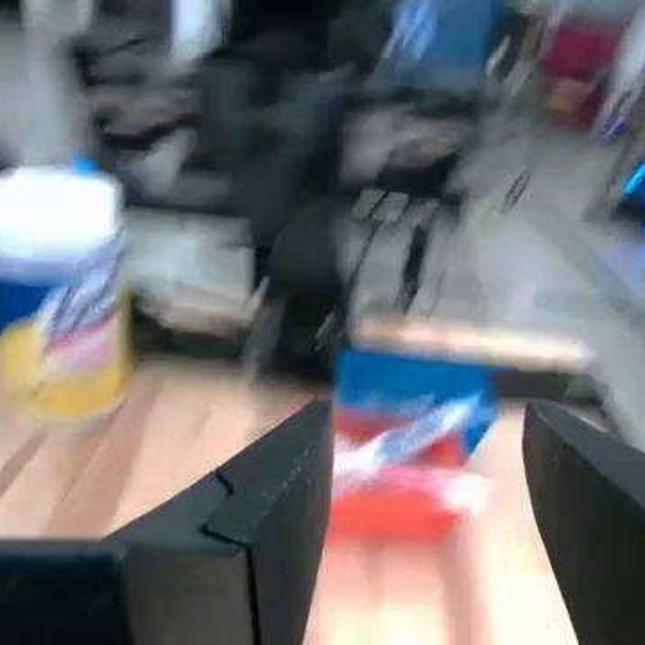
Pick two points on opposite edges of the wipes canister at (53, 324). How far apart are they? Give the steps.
True size ≈ 22.1 cm
Opposite edges: (44, 169), (60, 420)
Apparent size = sqrt((60 - 44)^2 + (420 - 169)^2) = 252 px
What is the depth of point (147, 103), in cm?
25.6
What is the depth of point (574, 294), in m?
3.23
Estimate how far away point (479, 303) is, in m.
2.94
